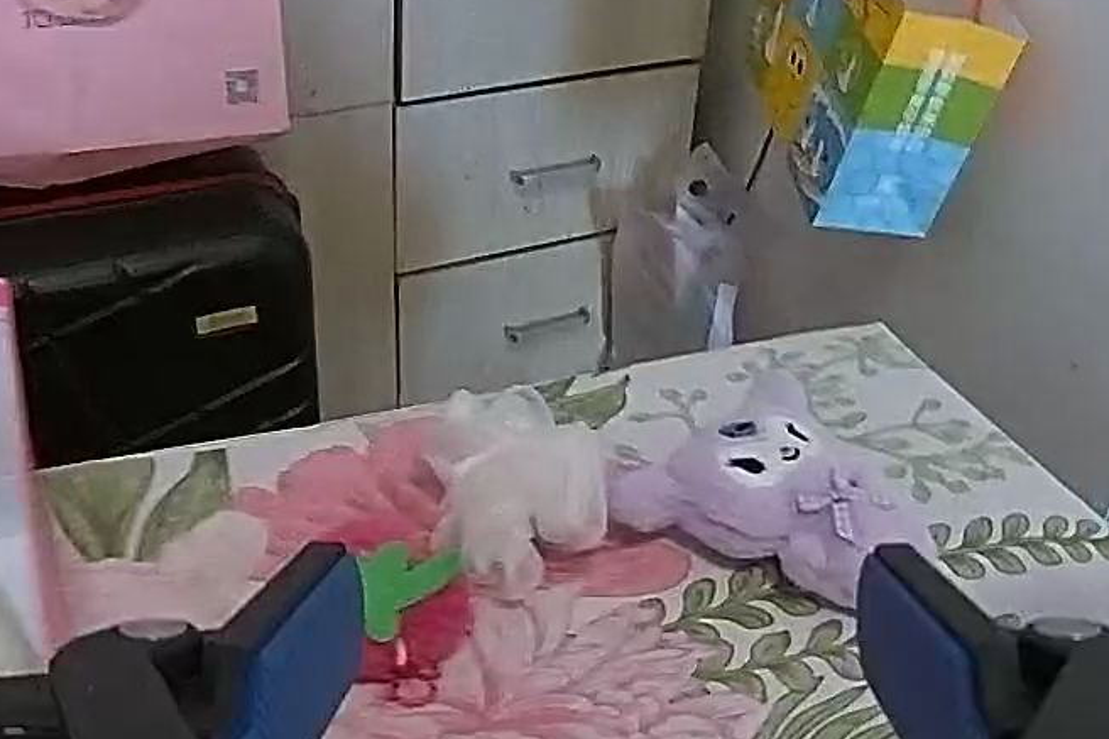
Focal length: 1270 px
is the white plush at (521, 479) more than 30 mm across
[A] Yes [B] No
A
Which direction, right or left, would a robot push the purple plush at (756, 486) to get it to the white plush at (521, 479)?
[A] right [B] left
B
